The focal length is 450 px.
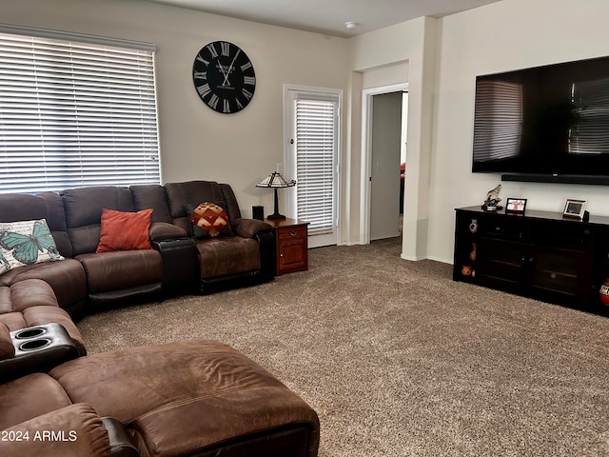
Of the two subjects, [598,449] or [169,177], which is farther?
[169,177]

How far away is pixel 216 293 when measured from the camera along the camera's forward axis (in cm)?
419

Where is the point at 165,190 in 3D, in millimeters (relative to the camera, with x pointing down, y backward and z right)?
(-384, -4555, -1425)

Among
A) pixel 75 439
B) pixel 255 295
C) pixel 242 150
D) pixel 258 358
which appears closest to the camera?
pixel 75 439

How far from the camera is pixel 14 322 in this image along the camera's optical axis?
7.46ft

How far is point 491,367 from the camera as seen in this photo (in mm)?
2721

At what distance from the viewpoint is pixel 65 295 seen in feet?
10.5

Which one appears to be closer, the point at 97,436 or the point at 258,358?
the point at 97,436

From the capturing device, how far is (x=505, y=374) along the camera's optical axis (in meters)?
2.62

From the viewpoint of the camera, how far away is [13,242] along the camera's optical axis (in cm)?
336

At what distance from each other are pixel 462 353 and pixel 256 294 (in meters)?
1.96

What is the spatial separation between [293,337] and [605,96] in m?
3.18

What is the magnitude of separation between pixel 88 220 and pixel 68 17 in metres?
1.86

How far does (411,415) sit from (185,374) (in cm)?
119

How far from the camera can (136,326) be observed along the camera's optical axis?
3.39 metres

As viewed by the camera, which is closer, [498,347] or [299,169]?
[498,347]

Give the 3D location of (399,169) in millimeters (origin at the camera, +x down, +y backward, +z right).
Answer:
(-875, -6660, 1415)

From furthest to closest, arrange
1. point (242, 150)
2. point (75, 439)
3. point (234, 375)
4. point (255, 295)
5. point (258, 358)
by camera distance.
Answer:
point (242, 150) → point (255, 295) → point (258, 358) → point (234, 375) → point (75, 439)

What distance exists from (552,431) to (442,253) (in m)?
3.31

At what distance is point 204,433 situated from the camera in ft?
4.32

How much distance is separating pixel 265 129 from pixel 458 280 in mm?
2808

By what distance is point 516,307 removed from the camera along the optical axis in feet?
12.4

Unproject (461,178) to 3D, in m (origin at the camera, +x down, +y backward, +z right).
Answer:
(-0.56, -5.00, 1.76)
